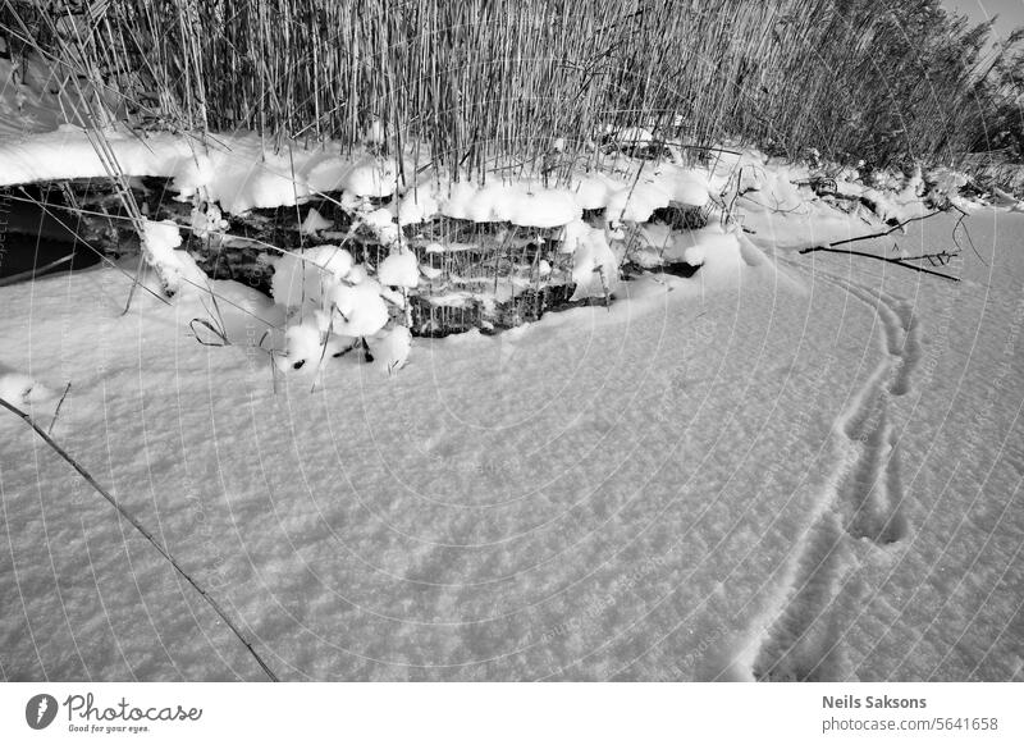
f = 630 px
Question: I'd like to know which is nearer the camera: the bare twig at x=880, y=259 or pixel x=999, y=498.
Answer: pixel x=999, y=498

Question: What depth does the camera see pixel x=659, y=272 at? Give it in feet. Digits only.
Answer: 11.2

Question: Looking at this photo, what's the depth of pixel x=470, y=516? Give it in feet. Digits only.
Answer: 6.7

